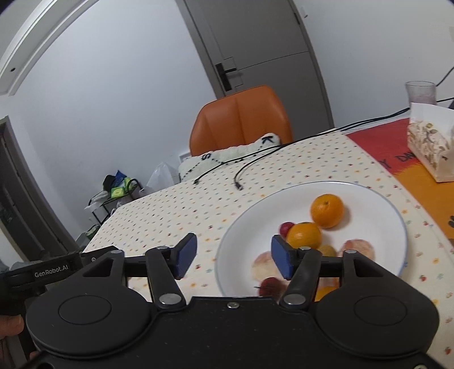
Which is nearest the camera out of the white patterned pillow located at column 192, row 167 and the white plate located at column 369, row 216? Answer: white plate
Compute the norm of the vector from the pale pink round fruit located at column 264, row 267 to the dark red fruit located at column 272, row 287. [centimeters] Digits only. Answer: 4
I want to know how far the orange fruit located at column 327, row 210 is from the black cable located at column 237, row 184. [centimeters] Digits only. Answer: 23
